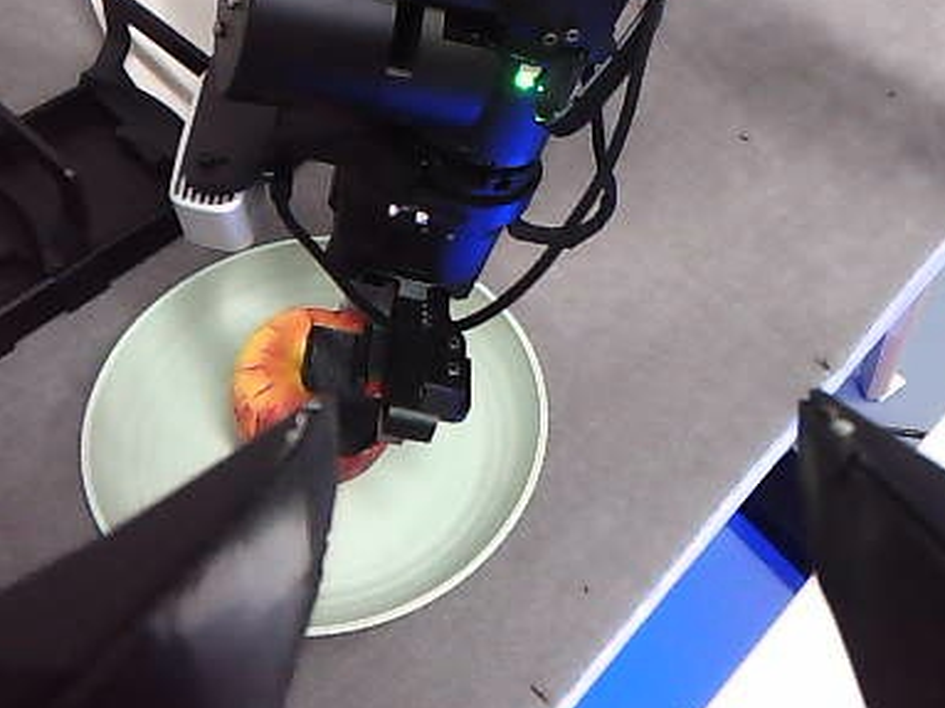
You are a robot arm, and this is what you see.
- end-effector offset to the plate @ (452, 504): 5.2cm left, then 22.8cm down, then 30.6cm forward.
